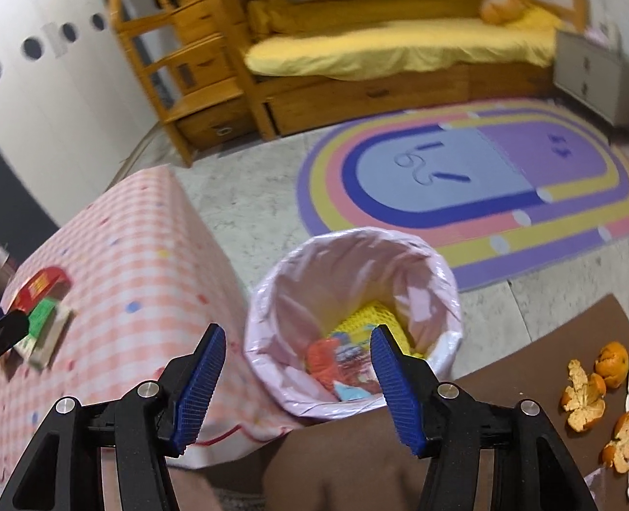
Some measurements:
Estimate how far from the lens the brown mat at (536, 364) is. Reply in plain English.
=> It's 0.232 m away.
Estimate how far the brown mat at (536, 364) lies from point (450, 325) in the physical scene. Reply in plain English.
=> Estimated: 0.115 m.
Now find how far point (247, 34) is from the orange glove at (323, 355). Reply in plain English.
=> That's roughly 1.783 m.
